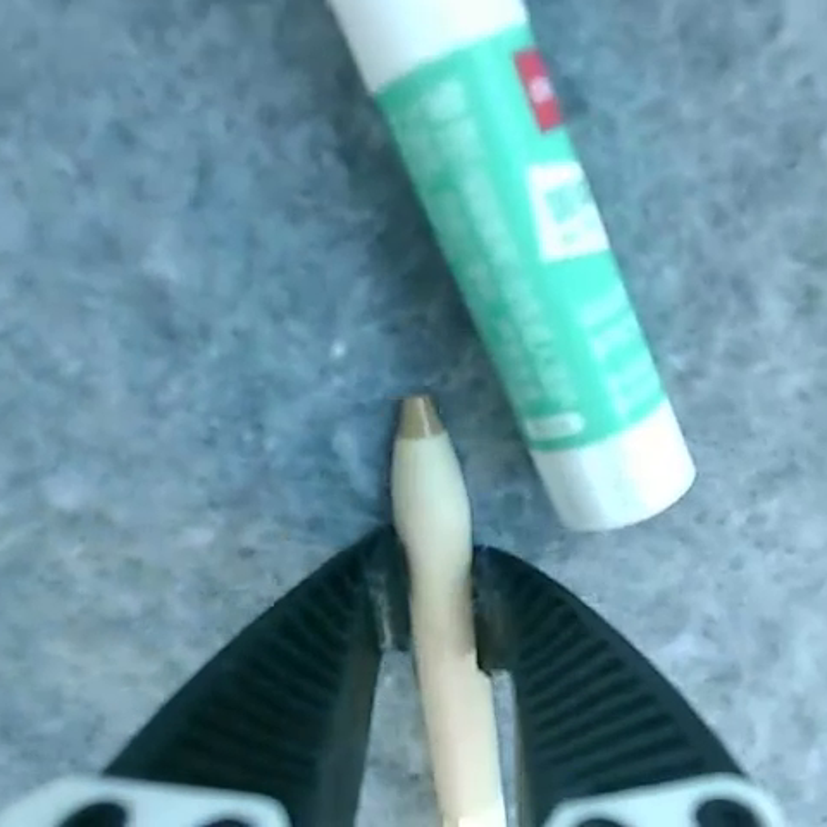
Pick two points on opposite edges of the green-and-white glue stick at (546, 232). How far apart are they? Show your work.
Physical size ≈ 1.9 cm
Opposite edges: (454, 274), (597, 210)
Size in pixels = √((597 - 454)² + (274 - 210)²) = 157 px
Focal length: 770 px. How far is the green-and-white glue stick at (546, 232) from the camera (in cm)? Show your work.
Depth = focal length × physical size / size in pixels = 770 × 1.9 / 157 = 9.3 cm
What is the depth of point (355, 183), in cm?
10.2
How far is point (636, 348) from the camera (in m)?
0.10
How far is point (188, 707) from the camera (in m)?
0.09
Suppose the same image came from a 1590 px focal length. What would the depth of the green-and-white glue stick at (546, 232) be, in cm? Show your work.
Depth = focal length × physical size / size in pixels = 1590 × 1.9 / 157 = 19.2 cm
